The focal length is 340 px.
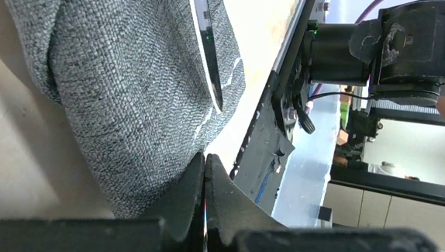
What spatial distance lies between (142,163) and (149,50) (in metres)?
0.036

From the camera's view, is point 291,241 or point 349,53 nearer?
point 291,241

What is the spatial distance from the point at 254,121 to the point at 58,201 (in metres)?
0.181

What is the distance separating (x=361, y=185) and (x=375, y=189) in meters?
0.148

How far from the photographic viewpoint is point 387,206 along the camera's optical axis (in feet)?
12.167

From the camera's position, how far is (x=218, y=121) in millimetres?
150

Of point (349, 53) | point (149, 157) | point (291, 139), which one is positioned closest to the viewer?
point (149, 157)

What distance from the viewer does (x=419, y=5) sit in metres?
0.286

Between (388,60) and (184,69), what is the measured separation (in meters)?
0.241

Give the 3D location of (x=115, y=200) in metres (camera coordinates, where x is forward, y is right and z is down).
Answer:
(0.107, -0.035, 0.024)

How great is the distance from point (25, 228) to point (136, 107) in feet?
0.228

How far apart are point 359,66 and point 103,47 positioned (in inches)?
11.47

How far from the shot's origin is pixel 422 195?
3.644 meters

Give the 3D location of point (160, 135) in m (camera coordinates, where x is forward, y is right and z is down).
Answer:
(0.110, -0.021, 0.003)

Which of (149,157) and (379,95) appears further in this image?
(379,95)

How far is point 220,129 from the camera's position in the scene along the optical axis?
154 millimetres

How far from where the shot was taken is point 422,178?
408.1 centimetres

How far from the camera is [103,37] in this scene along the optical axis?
0.086m

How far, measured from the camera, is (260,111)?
27.2cm

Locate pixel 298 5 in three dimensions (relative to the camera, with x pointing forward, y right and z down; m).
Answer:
(0.344, 0.077, -0.123)

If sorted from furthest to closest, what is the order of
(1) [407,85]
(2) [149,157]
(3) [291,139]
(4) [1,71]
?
1. (3) [291,139]
2. (1) [407,85]
3. (2) [149,157]
4. (4) [1,71]

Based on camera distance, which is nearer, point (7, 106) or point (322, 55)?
point (7, 106)

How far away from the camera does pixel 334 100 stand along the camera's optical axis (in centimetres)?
69.5
